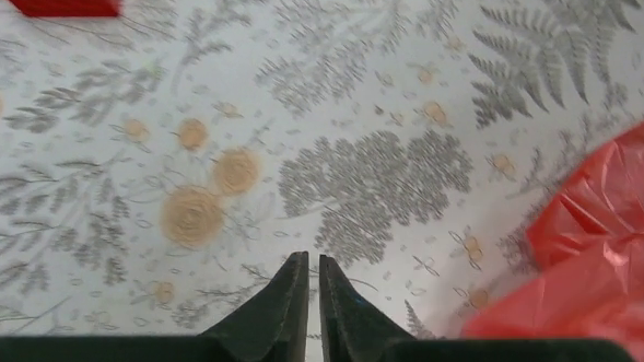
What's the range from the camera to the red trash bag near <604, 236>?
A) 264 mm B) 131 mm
A
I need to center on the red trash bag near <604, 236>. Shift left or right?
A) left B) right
B
